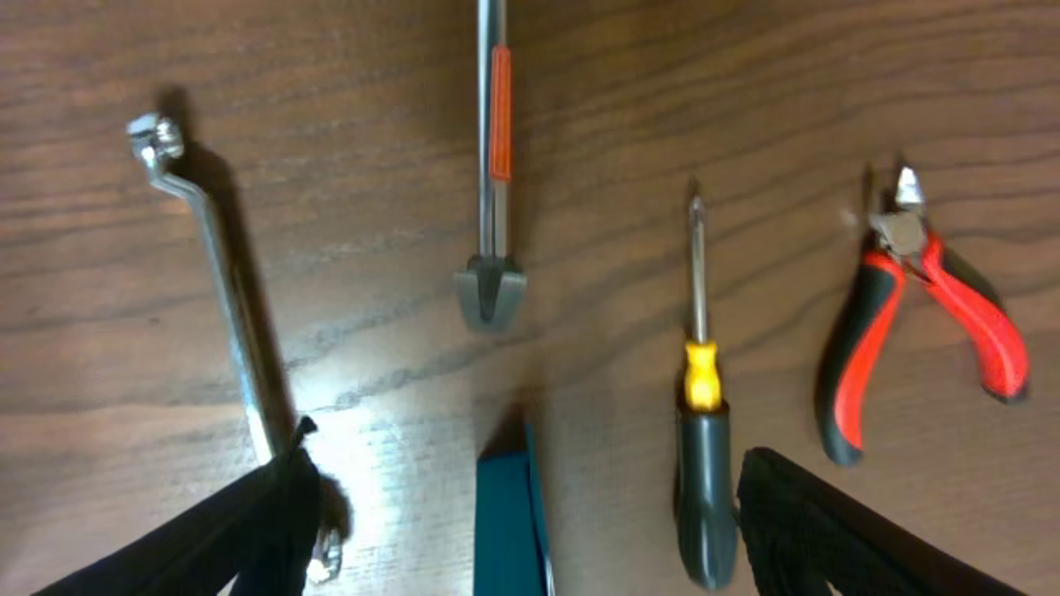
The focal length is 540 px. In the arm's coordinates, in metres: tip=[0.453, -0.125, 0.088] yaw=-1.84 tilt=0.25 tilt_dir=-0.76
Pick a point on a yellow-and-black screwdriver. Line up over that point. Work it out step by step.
Yellow-and-black screwdriver: at (704, 490)
Where the gripper would land: (493, 338)
Error right in the image ≈ 0.075 m
Error up in the image ≈ -0.055 m
Image right, in the arm's axes = (cos(yaw), sin(yaw)) = (cos(-1.84), sin(-1.84)) = (-0.266, -0.964)
Image up, in the arm's axes = (-sin(yaw), cos(yaw)) = (0.964, -0.266)
Move = error right × image right + error up × image up = 0.075 × (-0.266, -0.964) + (-0.055) × (0.964, -0.266) = (-0.073, -0.058) m
Goal = tip + move = (0.453, -0.125) + (-0.073, -0.058) = (0.380, -0.183) m
Distance to move = √((-0.073)² + (-0.058)²) = 0.093 m
Lined up already (within 0.02 m)? 0.093 ≥ 0.02, so no
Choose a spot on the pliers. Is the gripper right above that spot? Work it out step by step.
Pliers: at (903, 247)
Where the gripper would land: (493, 338)
Error right in the image ≈ 0.141 m
Error up in the image ≈ 0.033 m
Image right, in the arm's axes = (cos(yaw), sin(yaw)) = (cos(-1.84), sin(-1.84)) = (-0.266, -0.964)
Image up, in the arm's axes = (-sin(yaw), cos(yaw)) = (0.964, -0.266)
Move = error right × image right + error up × image up = 0.141 × (-0.266, -0.964) + 0.033 × (0.964, -0.266) = (-0.006, -0.145) m
Goal = tip + move = (0.453, -0.125) + (-0.006, -0.145) = (0.447, -0.270) m
Distance to move = √((-0.006)² + (-0.145)²) = 0.145 m
Lined up (within 0.02 m)? 0.145 ≥ 0.02, so no
